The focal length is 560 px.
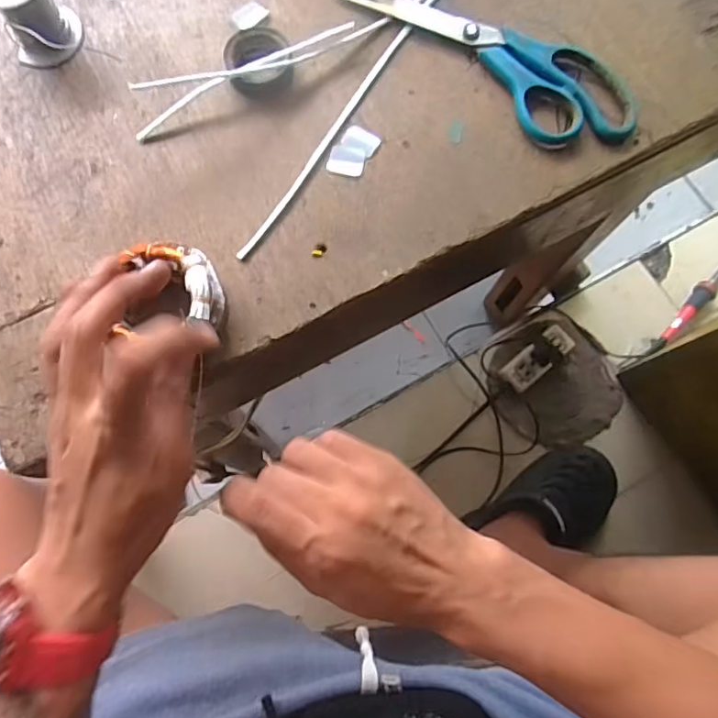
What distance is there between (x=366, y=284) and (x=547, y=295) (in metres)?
0.681

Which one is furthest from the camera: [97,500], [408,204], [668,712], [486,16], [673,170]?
[673,170]

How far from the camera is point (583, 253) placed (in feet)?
2.412

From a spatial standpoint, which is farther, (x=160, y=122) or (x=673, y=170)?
(x=673, y=170)

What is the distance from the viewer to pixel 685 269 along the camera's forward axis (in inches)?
35.85

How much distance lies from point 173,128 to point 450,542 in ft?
1.063

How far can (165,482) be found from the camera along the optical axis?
0.921ft

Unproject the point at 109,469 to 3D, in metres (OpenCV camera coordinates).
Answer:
(-0.118, 0.052, 0.260)

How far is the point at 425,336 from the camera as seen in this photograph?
103.2cm

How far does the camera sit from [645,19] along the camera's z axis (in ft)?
1.357

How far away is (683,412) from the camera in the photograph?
74.9 centimetres

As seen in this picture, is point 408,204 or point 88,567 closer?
point 88,567

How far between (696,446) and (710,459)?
0.023 meters

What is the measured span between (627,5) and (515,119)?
5.50 inches

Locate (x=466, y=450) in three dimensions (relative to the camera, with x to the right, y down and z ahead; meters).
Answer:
(0.156, 0.133, 0.833)

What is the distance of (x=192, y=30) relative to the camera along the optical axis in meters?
0.397

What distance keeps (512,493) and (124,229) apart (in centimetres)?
58.4

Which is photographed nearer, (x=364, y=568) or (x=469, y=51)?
(x=364, y=568)

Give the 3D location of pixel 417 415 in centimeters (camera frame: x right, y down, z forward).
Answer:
(8.7, 8.3, 84.1)

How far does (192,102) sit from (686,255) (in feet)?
2.757

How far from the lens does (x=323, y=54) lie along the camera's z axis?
1.294ft

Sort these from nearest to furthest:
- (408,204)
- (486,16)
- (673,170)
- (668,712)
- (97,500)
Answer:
(97,500), (668,712), (408,204), (486,16), (673,170)

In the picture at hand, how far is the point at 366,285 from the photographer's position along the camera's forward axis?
357mm
